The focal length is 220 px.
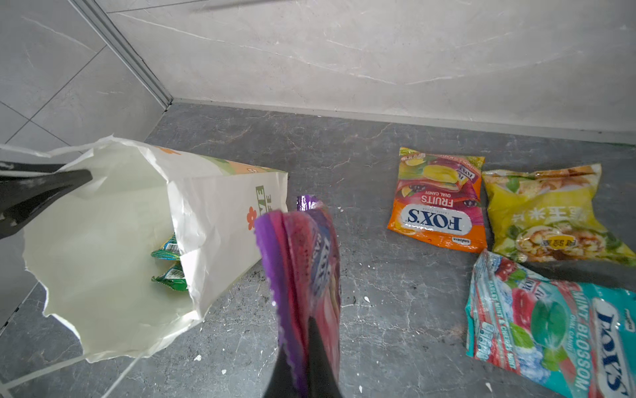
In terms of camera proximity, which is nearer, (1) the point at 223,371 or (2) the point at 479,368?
(2) the point at 479,368

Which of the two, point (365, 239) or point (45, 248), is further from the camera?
point (365, 239)

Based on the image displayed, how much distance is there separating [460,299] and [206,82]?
731 millimetres

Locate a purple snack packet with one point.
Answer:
[302,262]

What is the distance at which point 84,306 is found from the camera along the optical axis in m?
0.235

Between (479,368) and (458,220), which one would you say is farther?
(458,220)

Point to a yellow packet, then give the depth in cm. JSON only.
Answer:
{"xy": [547, 213], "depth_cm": 28.5}

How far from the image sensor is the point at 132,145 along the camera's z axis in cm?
18.5

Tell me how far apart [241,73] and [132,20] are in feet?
0.986

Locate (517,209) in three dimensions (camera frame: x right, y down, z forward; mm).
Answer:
(296, 14, 311)

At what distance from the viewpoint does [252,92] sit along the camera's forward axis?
1.918ft

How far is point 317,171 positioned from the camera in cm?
46.2

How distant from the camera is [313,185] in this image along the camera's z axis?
0.450 m

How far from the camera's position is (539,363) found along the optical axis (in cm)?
24.7

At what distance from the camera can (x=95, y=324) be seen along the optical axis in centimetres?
23.1

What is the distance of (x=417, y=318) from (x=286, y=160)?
0.361 m

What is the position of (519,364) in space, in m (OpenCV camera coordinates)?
(0.244, 0.176, 0.254)

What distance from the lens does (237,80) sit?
0.572 metres

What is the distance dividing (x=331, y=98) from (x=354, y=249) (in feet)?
1.058
